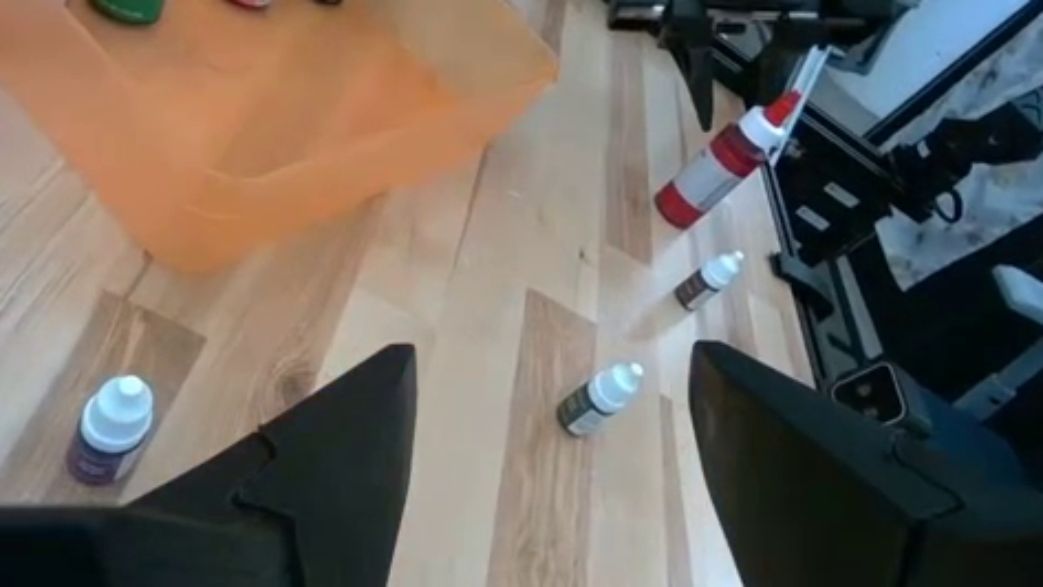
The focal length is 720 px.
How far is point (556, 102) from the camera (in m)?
0.546
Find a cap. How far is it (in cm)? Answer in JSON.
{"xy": [115, 427], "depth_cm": 19.9}
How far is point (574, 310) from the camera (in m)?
0.404
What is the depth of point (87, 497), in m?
0.218
